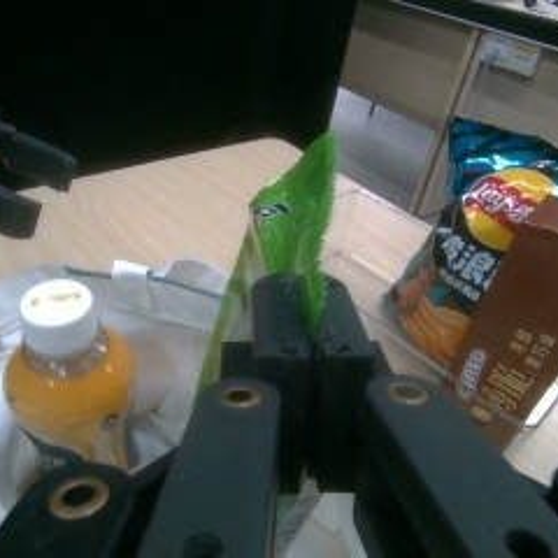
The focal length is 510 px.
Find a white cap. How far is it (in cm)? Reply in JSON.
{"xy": [59, 317], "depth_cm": 20.2}
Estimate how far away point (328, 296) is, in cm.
9.9
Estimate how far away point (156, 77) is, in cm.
140.8
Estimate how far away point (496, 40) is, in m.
1.500
